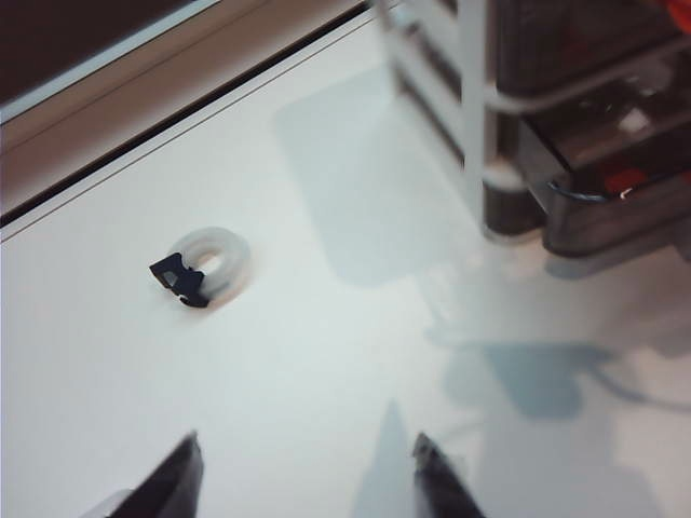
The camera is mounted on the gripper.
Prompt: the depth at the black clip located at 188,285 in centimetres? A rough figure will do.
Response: 30

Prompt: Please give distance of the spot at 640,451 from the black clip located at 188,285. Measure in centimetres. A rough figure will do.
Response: 25

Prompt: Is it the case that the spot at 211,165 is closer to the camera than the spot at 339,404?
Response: No

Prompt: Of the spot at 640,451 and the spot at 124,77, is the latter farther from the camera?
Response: Yes

